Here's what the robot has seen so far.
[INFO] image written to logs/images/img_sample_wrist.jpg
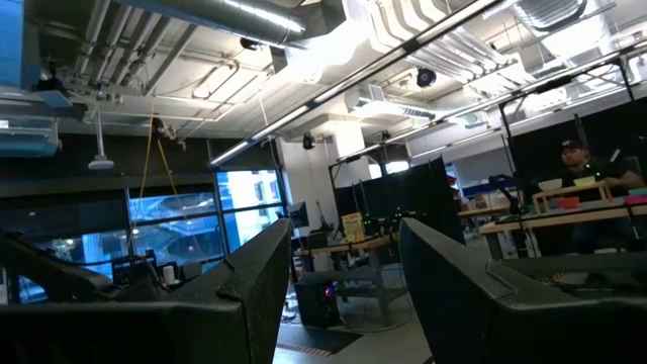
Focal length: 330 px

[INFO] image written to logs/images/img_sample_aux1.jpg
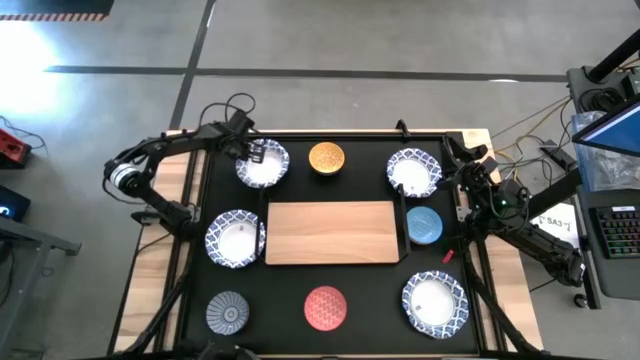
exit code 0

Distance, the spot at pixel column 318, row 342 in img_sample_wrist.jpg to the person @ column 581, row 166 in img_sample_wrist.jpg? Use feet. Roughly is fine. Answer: 9 ft
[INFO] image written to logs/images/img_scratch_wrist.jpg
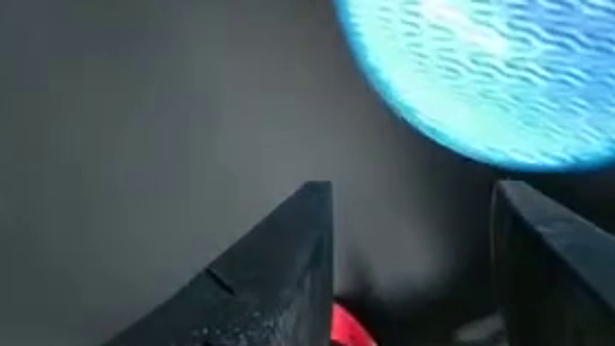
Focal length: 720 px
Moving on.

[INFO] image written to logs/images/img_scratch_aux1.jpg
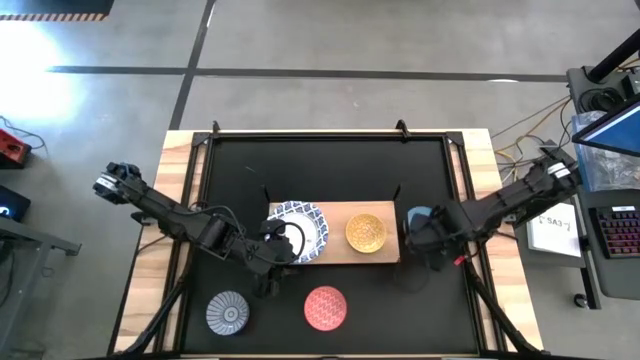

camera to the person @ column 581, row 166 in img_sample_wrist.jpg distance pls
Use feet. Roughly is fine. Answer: 8 ft
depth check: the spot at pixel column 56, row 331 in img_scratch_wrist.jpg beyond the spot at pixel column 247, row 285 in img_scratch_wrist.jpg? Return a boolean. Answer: true
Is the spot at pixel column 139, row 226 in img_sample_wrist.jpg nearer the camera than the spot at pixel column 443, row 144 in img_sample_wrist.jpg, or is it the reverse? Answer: the spot at pixel column 139, row 226 in img_sample_wrist.jpg
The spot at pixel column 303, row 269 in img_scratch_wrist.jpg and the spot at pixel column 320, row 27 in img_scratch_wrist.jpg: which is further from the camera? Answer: the spot at pixel column 320, row 27 in img_scratch_wrist.jpg
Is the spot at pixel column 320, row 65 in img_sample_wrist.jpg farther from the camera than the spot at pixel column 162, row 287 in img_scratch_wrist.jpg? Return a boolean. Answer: true
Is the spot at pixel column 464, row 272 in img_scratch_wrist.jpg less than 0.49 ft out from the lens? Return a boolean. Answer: false
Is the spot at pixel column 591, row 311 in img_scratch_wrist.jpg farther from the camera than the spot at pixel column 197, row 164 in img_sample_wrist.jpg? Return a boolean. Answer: false
